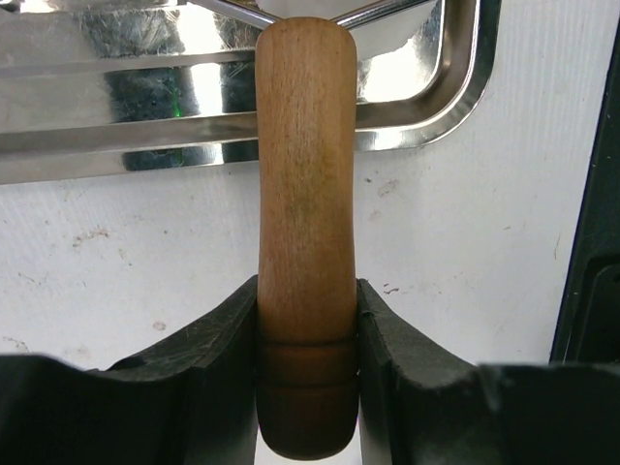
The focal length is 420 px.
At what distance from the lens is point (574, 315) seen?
0.259m

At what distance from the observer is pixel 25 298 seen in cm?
21.9

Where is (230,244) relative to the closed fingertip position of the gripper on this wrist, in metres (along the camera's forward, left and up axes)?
(0.066, 0.041, 0.013)

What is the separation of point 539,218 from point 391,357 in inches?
7.39

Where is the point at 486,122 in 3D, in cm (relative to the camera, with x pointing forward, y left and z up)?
(19.9, -8.5, 5.3)

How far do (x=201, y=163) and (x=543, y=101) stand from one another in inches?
6.49

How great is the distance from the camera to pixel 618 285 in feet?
0.802

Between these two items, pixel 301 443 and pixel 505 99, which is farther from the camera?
pixel 505 99

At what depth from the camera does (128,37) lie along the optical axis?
170 millimetres

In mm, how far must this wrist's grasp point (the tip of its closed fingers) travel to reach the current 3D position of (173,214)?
91

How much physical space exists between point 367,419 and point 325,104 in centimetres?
8.1

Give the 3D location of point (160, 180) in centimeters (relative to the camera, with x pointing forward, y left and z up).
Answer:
(19.7, 6.9, 2.4)

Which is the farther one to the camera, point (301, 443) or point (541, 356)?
point (541, 356)

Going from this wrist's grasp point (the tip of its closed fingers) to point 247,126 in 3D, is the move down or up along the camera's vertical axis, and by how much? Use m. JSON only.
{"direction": "up", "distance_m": 0.066}

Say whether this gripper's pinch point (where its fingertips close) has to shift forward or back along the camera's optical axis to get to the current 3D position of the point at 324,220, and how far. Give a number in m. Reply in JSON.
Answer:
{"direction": "back", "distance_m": 0.036}

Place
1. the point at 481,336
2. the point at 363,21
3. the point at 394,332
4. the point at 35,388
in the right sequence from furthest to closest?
the point at 481,336 → the point at 363,21 → the point at 394,332 → the point at 35,388

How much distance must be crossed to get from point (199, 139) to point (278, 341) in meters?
0.113

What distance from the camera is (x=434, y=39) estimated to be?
180 mm

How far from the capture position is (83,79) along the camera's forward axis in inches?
6.92

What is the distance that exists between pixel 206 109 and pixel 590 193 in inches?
7.98

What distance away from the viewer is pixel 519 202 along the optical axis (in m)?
0.220

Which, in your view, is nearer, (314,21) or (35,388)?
(35,388)

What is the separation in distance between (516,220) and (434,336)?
8.6 centimetres

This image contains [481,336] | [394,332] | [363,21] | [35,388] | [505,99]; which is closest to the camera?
[35,388]

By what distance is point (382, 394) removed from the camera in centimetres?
7.2

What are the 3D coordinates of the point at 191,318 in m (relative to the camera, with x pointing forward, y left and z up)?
(0.234, 0.065, -0.047)

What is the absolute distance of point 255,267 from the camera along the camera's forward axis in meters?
0.223
